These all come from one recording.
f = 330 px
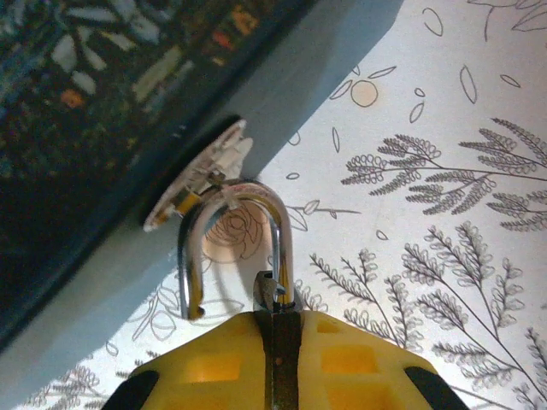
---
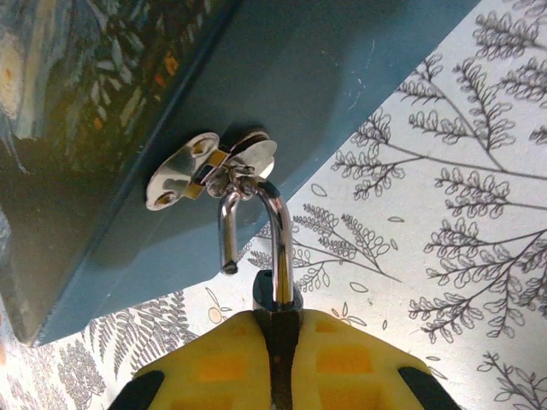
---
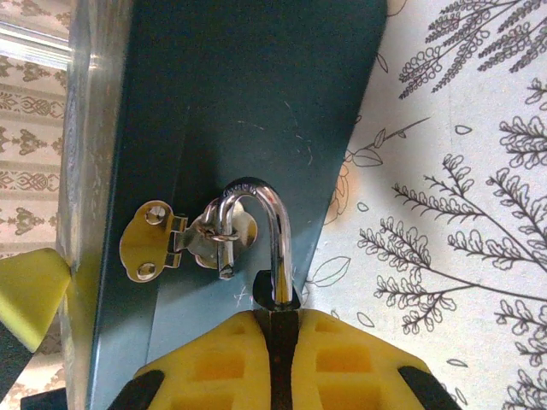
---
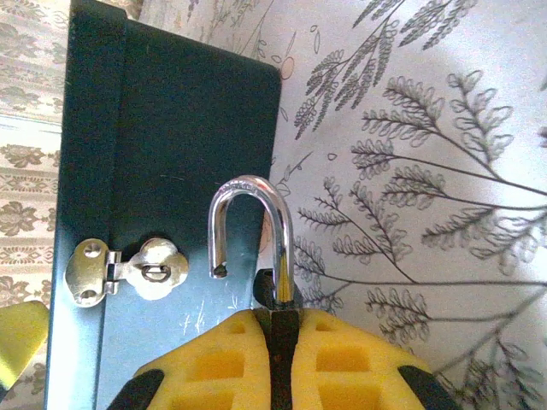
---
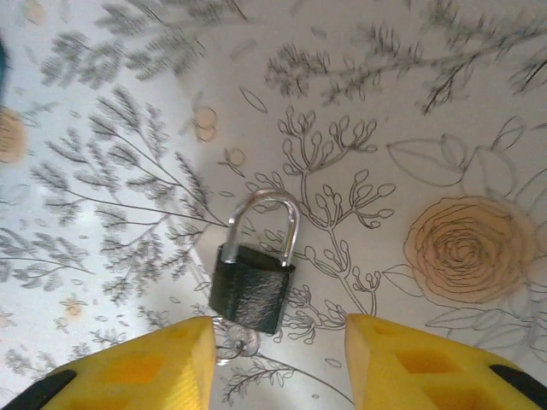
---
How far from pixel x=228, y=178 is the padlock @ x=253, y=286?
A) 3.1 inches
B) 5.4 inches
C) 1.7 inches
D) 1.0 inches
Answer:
C)
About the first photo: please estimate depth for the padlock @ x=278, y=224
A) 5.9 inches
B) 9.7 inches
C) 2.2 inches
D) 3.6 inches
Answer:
D)
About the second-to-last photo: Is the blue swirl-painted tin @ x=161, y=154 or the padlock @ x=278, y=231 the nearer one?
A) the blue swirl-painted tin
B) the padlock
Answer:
B)
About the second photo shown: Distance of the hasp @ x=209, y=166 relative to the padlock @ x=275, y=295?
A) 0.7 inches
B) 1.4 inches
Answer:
B)
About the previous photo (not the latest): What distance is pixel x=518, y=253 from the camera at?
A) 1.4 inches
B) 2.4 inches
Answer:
B)
